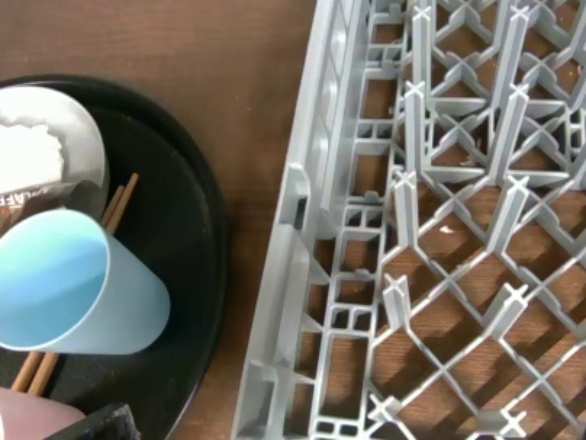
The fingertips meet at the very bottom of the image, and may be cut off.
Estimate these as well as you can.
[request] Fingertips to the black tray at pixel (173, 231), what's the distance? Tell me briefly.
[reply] 28.4 cm, roughly.
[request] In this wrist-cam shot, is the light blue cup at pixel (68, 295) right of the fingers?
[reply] no
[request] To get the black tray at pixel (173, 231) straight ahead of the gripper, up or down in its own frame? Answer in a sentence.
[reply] For pointing at the black tray at pixel (173, 231), the required vertical shift in the gripper frame is down.
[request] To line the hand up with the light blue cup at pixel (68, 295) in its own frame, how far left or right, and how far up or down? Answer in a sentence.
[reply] It's 18.1 cm to the left and 7.1 cm down.
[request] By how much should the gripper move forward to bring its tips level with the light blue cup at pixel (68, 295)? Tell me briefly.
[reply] 18.2 cm ahead.
